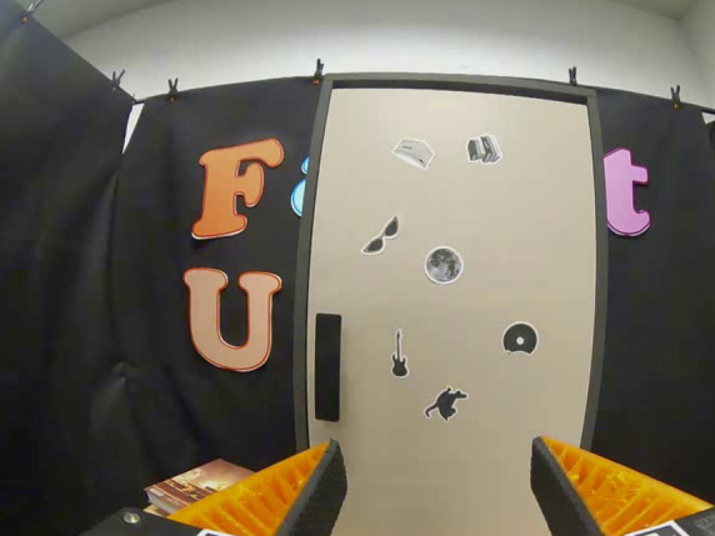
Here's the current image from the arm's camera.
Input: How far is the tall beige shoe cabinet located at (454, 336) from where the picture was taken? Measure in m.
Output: approx. 0.448 meters
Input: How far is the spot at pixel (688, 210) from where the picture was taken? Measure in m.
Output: approx. 0.894 meters
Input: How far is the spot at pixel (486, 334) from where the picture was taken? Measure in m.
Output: approx. 0.441 meters
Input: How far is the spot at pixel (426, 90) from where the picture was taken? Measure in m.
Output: approx. 0.484 meters
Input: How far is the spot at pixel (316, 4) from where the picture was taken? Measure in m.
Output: approx. 1.287 meters
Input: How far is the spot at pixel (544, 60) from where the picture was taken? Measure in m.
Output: approx. 1.160 meters
